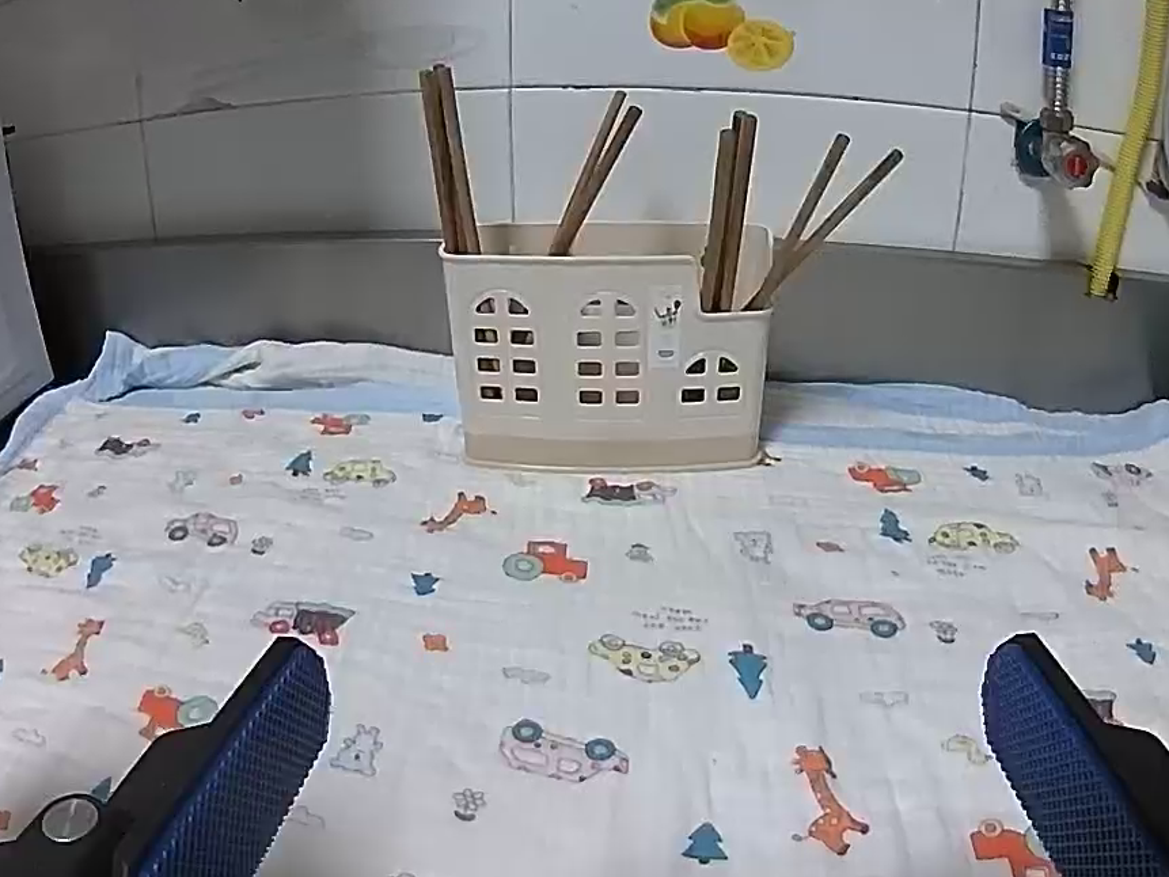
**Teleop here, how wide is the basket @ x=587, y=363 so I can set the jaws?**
18.9 cm

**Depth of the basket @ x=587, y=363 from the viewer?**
49.6 cm from the camera.

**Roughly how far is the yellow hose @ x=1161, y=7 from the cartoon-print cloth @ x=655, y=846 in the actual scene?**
About 59.2 cm apart.

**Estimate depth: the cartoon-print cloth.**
Around 29.1 cm.

